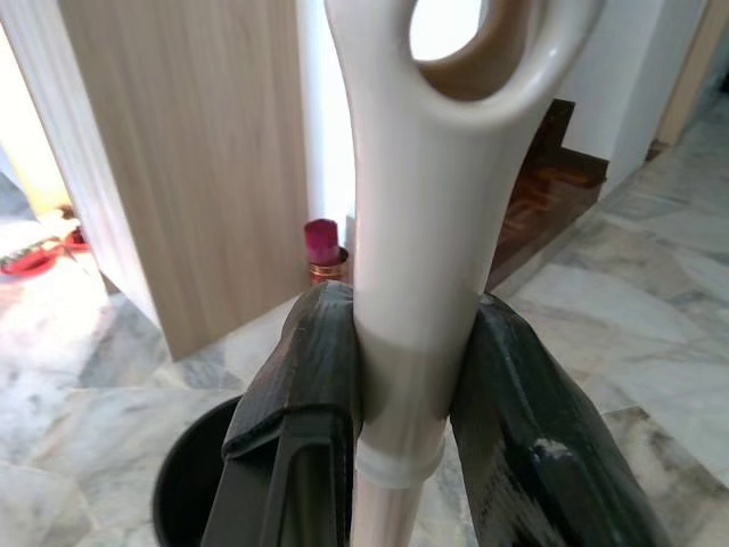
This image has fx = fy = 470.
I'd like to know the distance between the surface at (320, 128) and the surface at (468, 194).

110.2 cm

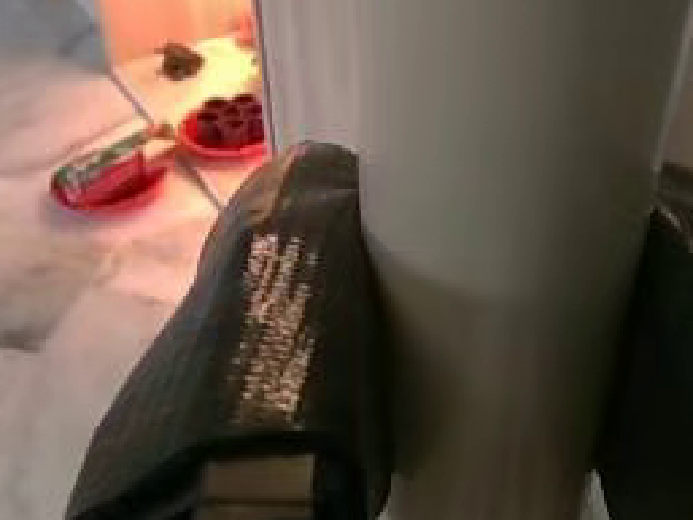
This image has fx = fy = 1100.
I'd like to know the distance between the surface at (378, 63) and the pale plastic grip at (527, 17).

1.0 cm

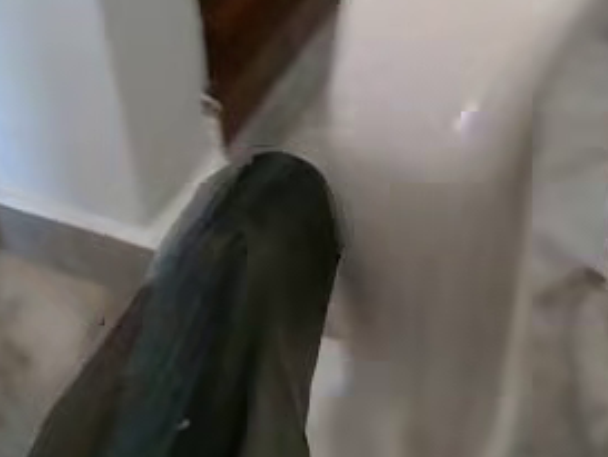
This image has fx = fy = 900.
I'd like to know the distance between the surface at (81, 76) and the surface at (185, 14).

12.5 cm

